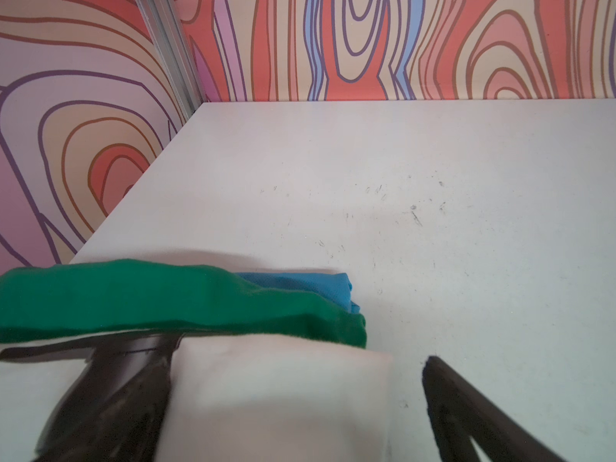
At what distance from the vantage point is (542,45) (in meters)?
0.33

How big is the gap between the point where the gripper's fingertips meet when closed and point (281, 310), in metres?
0.04

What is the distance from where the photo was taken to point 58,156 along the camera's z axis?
257 millimetres

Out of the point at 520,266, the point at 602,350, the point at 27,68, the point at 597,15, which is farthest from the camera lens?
the point at 597,15

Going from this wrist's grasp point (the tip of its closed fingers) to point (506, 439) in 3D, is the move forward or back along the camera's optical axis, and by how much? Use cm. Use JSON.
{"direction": "back", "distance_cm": 3.1}

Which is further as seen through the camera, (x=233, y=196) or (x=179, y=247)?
(x=233, y=196)

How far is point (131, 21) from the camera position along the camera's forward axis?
0.32m

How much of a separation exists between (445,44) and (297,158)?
25.1 cm

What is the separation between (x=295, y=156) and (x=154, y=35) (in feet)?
0.92

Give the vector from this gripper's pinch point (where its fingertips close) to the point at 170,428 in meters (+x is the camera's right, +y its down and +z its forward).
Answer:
(-0.037, 0.007, -0.016)

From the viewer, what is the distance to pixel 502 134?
0.30 metres

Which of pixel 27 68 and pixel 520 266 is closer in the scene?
pixel 520 266

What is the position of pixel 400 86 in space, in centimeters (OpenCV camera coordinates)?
(13.7, -20.1, 38.9)

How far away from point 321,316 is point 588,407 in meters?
0.15

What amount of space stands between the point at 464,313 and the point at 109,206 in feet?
1.29

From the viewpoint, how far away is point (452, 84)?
0.38 meters

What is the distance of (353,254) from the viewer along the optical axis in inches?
8.40

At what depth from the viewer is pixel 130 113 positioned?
0.34 metres

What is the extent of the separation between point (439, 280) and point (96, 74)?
1.339ft

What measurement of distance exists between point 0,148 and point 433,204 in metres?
0.39

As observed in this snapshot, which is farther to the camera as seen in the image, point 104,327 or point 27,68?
point 27,68

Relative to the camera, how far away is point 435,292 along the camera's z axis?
189 mm

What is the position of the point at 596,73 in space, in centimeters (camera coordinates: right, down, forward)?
(36.6, -18.7, 34.3)

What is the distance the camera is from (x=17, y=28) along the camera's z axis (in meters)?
0.21

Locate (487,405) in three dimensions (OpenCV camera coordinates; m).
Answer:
(0.049, 0.045, 0.074)

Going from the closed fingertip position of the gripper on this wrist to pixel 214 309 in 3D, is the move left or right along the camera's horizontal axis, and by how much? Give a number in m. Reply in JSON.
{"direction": "left", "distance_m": 0.041}

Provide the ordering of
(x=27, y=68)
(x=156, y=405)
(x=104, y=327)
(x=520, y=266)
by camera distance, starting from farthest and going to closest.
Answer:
(x=27, y=68)
(x=520, y=266)
(x=104, y=327)
(x=156, y=405)
